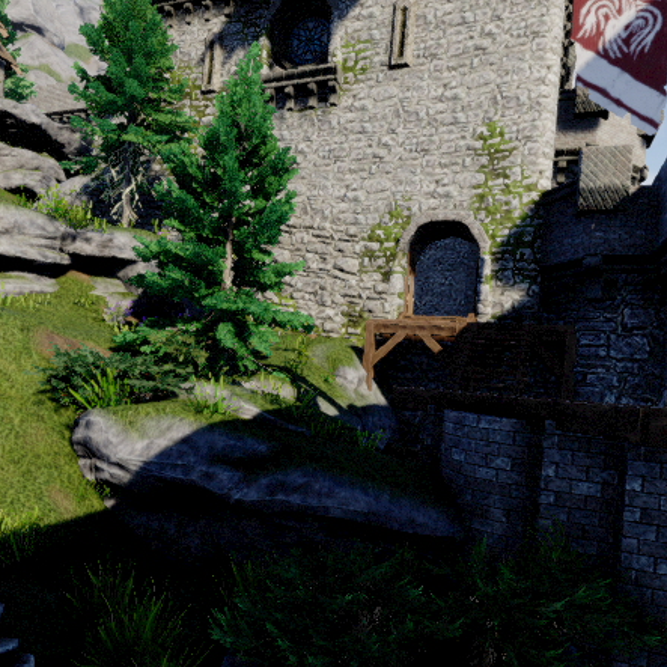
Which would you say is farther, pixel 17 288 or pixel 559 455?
pixel 17 288

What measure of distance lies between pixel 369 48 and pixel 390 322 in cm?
1151

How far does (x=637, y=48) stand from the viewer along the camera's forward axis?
229 inches

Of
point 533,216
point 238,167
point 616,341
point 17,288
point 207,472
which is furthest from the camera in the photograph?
point 533,216

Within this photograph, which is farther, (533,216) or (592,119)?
(592,119)

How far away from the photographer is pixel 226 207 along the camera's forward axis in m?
10.9

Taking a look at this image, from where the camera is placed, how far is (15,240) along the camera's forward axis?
13.1 m

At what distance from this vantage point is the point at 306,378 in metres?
13.0

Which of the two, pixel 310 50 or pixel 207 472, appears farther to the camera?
pixel 310 50

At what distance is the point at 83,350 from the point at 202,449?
3.31 m

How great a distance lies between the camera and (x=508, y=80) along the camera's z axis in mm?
17234

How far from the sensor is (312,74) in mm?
19790

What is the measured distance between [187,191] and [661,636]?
11.7 meters

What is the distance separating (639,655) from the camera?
5.15 meters

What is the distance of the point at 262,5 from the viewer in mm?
21721

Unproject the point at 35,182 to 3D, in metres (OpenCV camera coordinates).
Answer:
(-15.84, -7.87, 28.15)

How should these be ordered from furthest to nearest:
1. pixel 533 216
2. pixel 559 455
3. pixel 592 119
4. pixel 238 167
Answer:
1. pixel 592 119
2. pixel 533 216
3. pixel 238 167
4. pixel 559 455

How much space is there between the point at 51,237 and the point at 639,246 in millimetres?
16526

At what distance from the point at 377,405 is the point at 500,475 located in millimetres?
7957

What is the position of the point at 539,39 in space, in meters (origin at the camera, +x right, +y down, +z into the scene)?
(7.15, -9.97, 16.99)

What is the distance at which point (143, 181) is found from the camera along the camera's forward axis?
1918 cm

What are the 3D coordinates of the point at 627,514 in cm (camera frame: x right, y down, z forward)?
(358, 221, 541)

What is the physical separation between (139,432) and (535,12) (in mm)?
18720
